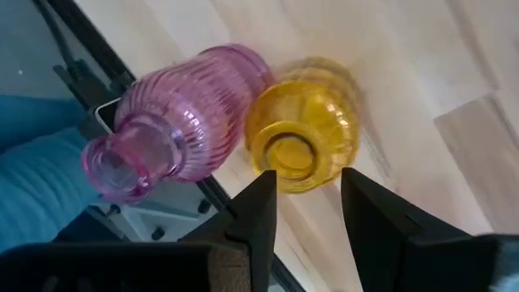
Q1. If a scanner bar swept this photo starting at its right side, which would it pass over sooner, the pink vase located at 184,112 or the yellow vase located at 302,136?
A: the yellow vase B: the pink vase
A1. A

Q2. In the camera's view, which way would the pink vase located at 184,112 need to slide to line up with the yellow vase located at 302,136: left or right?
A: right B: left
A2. A

